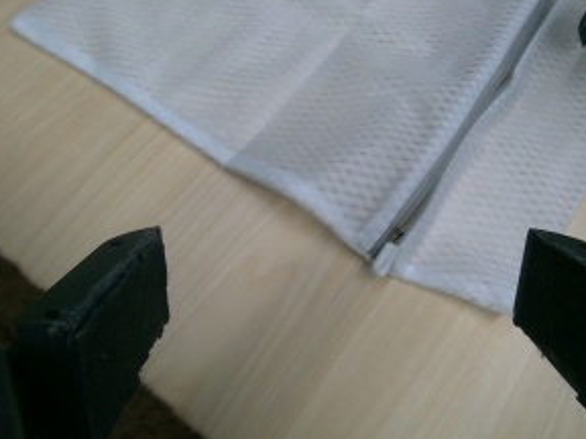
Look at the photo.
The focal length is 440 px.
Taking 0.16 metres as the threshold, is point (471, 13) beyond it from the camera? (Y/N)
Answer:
Y.
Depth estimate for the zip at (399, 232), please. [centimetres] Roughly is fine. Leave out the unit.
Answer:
25
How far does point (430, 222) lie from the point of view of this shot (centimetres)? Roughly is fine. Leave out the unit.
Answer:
25
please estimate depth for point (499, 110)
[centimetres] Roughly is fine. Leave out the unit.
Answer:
28
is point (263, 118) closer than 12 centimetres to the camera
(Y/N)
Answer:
N.
